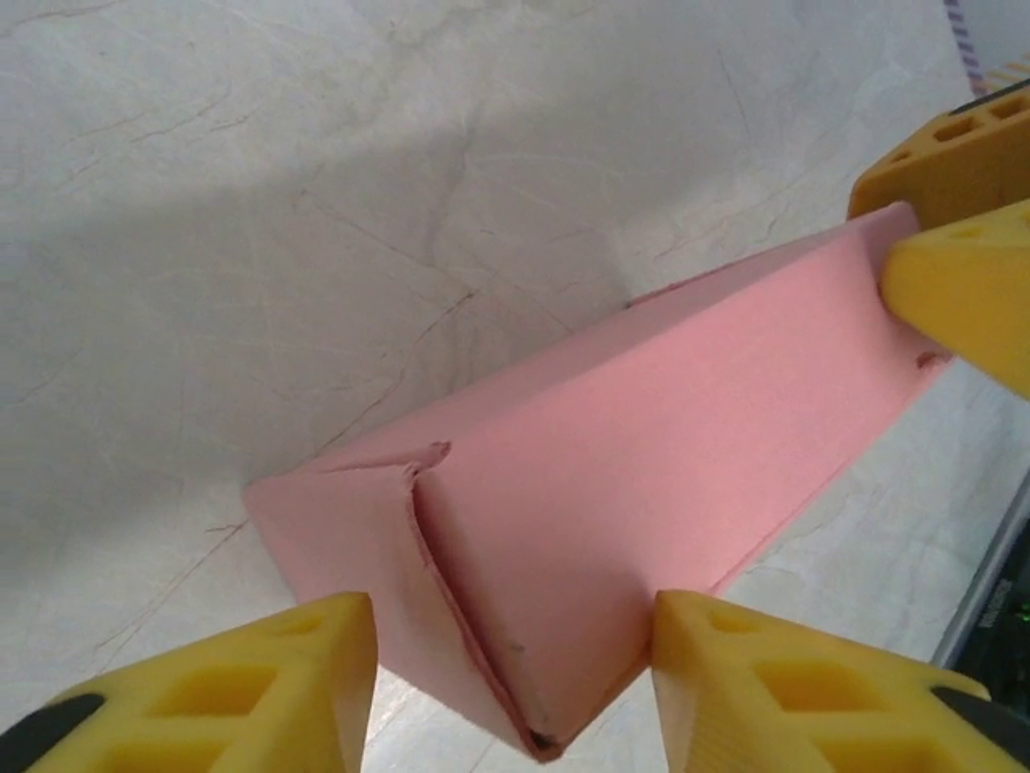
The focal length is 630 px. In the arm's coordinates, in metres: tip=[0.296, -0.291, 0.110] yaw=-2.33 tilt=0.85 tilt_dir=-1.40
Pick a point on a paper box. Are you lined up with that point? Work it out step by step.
Paper box: at (512, 522)
Spot straight below the gripper: (511, 627)
Gap right in the image ≈ -0.007 m
Gap up in the image ≈ 0.015 m
Image right, in the arm's axes = (cos(yaw), sin(yaw)) = (cos(-2.33), sin(-2.33)) = (-0.688, -0.725)
Image up, in the arm's axes = (-sin(yaw), cos(yaw)) = (0.725, -0.688)
Move = gap right × image right + gap up × image up = -0.007 × (-0.688, -0.725) + 0.015 × (0.725, -0.688) = (0.016, -0.005) m
Target = tip + move = (0.296, -0.291) + (0.016, -0.005) = (0.312, -0.296) m
Distance to move = √(0.016² + (-0.005)²) = 0.017 m
Lined up (within 0.02 m)? 0.017 < 0.02, so yes
